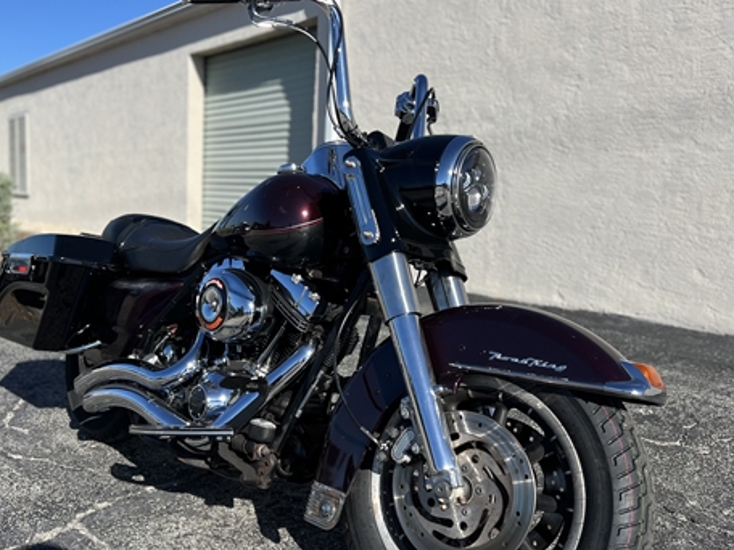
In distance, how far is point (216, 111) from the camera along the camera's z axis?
11063mm

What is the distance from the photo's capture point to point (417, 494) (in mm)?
2046

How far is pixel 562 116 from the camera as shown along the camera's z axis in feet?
22.0

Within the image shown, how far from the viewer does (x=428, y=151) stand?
6.92ft

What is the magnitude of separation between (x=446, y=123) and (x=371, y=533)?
6014mm

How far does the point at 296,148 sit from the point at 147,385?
7.20m

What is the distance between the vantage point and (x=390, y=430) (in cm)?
210

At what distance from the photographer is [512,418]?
6.80 ft

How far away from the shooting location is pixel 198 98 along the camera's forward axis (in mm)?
11261

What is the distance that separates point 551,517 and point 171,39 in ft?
36.9

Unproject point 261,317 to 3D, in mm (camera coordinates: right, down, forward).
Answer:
(-354, 143, 2328)

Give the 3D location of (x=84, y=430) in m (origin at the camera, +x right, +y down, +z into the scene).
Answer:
(-1.41, 0.77, 3.39)

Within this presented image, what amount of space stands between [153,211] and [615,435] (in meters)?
11.4

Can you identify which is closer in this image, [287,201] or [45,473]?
[287,201]

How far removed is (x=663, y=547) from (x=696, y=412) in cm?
157

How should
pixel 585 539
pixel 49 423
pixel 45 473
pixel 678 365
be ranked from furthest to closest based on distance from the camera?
pixel 678 365, pixel 49 423, pixel 45 473, pixel 585 539

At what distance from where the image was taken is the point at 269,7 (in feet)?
8.29

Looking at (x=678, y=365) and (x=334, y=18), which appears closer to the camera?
(x=334, y=18)

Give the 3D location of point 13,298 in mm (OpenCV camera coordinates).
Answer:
(-1670, 109, 3211)

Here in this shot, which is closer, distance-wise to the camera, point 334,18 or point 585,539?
point 585,539

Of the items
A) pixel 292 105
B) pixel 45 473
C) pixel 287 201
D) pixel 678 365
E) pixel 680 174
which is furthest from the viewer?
pixel 292 105

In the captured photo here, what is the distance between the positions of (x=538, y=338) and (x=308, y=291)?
0.79 metres

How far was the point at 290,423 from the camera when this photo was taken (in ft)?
7.47
